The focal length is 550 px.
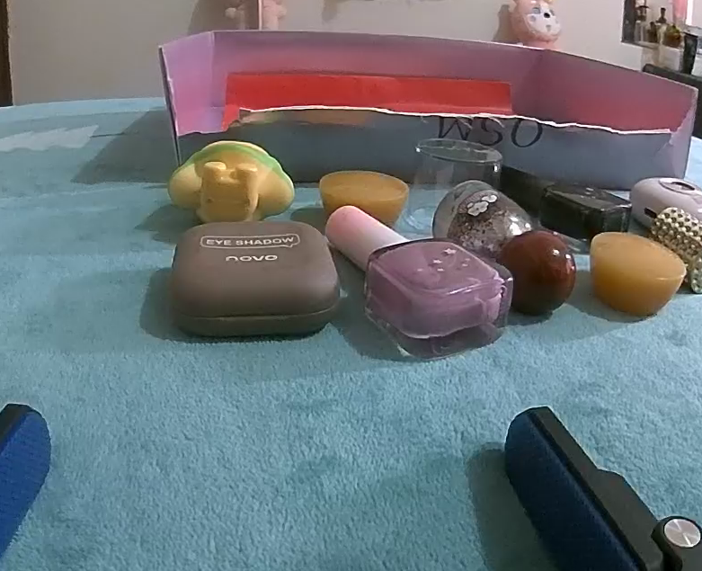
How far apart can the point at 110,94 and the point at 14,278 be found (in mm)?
1342

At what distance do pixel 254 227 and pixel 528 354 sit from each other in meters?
0.093

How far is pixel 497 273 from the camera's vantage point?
15.5cm

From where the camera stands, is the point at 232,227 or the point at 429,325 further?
the point at 232,227

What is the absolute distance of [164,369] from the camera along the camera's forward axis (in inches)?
5.33

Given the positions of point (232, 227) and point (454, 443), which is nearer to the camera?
point (454, 443)

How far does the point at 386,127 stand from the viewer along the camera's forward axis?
10.04 inches

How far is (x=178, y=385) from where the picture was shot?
13.0 centimetres

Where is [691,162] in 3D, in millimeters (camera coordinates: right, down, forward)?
(301, -100, 411)

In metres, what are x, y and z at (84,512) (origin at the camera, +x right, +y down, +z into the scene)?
(-0.050, 0.045, 0.092)

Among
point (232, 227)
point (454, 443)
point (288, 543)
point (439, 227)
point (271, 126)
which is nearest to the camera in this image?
point (288, 543)

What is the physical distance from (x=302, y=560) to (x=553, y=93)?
1.562ft

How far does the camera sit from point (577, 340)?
0.160m

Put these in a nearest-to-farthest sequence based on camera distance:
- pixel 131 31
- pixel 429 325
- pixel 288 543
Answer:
pixel 288 543 < pixel 429 325 < pixel 131 31

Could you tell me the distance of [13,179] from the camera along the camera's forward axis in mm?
265

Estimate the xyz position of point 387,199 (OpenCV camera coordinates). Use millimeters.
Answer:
(15, -34, 218)

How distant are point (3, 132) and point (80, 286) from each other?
0.999ft

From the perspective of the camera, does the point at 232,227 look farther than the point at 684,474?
Yes

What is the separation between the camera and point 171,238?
208mm

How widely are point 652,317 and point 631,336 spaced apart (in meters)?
0.018

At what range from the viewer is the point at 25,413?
0.094 m

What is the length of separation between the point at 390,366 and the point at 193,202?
0.108 metres

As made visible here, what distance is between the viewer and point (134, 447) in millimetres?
110
